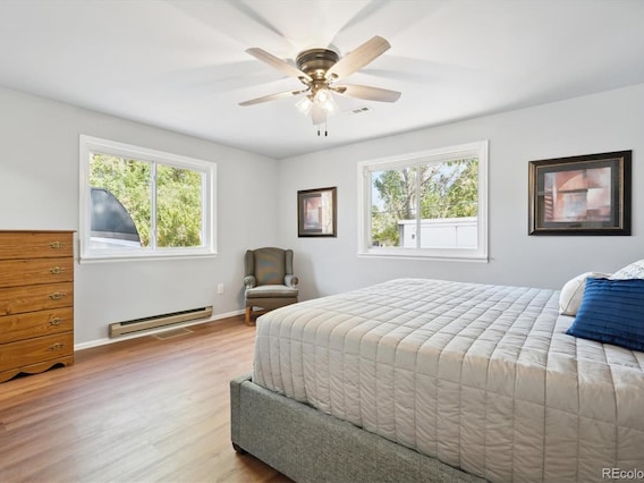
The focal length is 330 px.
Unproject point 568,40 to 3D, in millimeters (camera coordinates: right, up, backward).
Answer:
(1656, 1354, -2259)

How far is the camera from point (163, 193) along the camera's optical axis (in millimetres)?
4138

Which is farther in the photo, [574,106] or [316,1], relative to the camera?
[574,106]

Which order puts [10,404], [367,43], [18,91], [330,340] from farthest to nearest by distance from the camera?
[18,91]
[10,404]
[367,43]
[330,340]

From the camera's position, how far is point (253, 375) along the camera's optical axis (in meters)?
1.77

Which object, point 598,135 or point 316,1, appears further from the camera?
point 598,135

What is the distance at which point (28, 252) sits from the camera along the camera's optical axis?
2.67m

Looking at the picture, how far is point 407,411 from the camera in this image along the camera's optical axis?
4.09 ft

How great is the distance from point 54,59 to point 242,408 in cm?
280

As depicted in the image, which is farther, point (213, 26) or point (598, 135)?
point (598, 135)

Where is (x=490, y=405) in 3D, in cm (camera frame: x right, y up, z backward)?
(55, -54, -109)

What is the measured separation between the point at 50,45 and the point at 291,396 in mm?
2783

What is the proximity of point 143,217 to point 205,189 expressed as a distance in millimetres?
939

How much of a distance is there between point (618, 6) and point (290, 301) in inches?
154

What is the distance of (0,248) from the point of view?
252 cm

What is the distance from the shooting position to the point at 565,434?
3.24 ft

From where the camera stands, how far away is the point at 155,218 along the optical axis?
4027mm

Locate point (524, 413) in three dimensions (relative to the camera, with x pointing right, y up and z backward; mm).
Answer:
(630, -537, -1044)

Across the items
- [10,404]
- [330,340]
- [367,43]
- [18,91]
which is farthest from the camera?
[18,91]

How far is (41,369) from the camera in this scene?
272 cm

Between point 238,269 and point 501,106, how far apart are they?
389 cm

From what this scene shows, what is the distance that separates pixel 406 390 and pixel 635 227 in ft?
9.97

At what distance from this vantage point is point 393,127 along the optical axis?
401 cm
